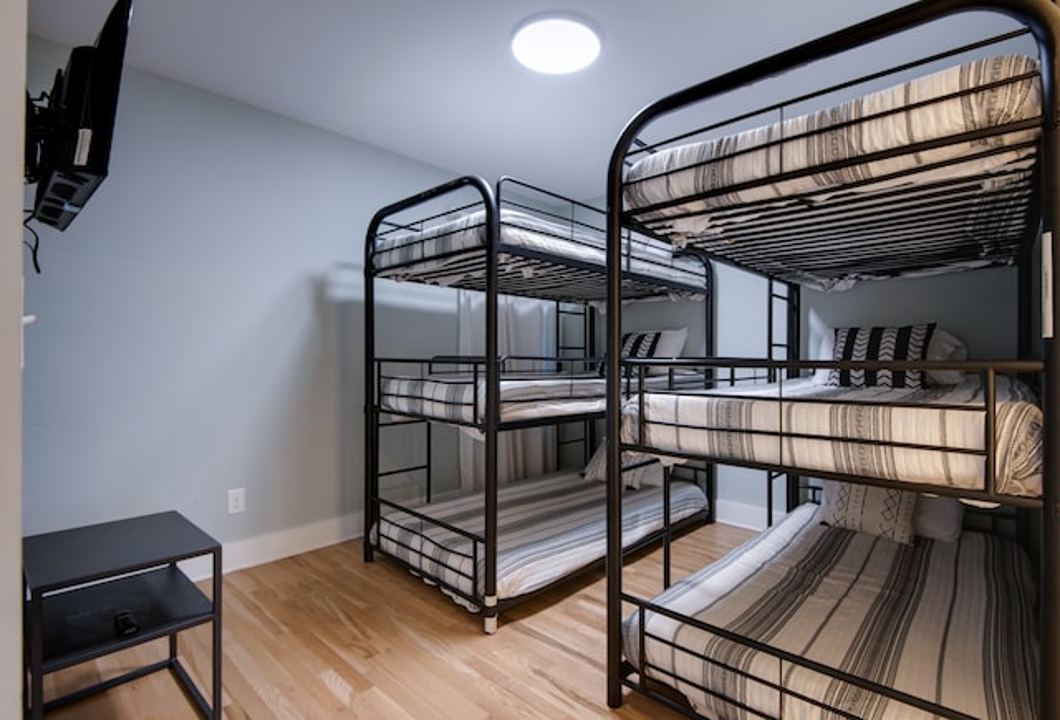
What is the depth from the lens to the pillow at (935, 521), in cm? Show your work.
Opposite edges: (913, 518), (963, 518)
True span parallel to the image plane ≈ 20.2 cm
Apparent span = 963 − 913 = 50 px
Focal length ≈ 520 px
Depth = focal length × true span ÷ apparent span = 520 × 20.2 ÷ 50 = 210.1 cm
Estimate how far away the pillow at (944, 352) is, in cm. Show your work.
Opposite edges: (946, 330), (946, 385)
True span parallel to the image plane ≈ 24.1 cm
Apparent span = 385 − 330 = 55 px
Depth = focal length × true span ÷ apparent span = 520 × 24.1 ÷ 55 = 227.9 cm
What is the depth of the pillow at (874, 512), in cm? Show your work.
Opposite edges: (820, 504), (914, 517)
True span parallel to the image plane ≈ 38.7 cm
Apparent span = √((914 − 820)² + (517 − 504)²) = 95 px
Depth = focal length × true span ÷ apparent span = 520 × 38.7 ÷ 95 = 211.8 cm
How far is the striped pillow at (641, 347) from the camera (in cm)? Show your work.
Opposite edges: (622, 341), (659, 341)
True span parallel to the image plane ≈ 24.4 cm
Apparent span = 659 − 622 = 37 px
Depth = focal length × true span ÷ apparent span = 520 × 24.4 ÷ 37 = 342.9 cm
